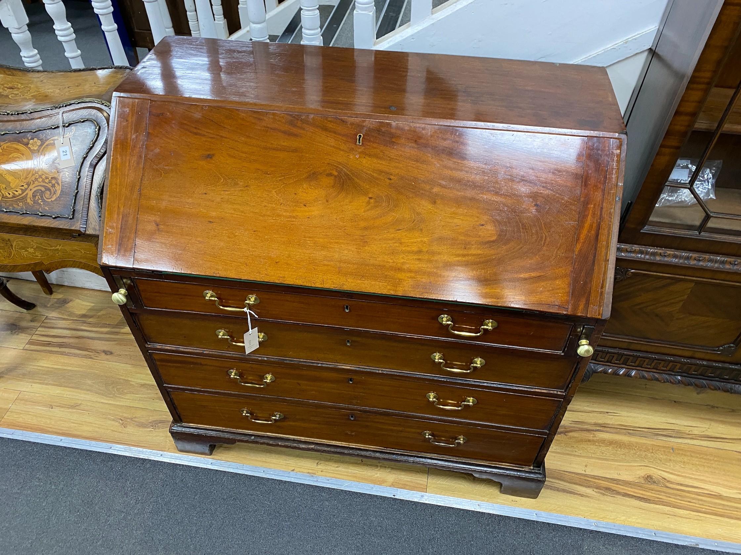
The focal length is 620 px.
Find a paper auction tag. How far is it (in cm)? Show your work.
Position in the image: (250, 334)
Opposite edges: (247, 307), (251, 351)
Span in the image = √((251 - 247)² + (351 - 307)²) = 44 px
True span ≈ 9.7 cm
Depth = focal length × true span / span in the image = 620 × 9.7 / 44 = 136.7 cm
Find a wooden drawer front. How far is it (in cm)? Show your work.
Position in the image: (361, 348)
Opposite edges: (139, 324), (571, 371)
Span in the image = √((571 - 139)² + (371 - 324)²) = 435 px
True span ≈ 94.2 cm
Depth = focal length × true span / span in the image = 620 × 94.2 / 435 = 134.3 cm
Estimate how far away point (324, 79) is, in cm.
132.8
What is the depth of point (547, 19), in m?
1.430
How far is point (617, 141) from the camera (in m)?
1.175
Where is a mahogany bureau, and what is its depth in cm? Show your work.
Position in the image: (363, 248)
Opposite edges: (107, 203), (607, 288)
Span in the image = √((607 - 107)² + (288 - 203)²) = 507 px
True span ≈ 102.2 cm
Depth = focal length × true span / span in the image = 620 × 102.2 / 507 = 125.0 cm
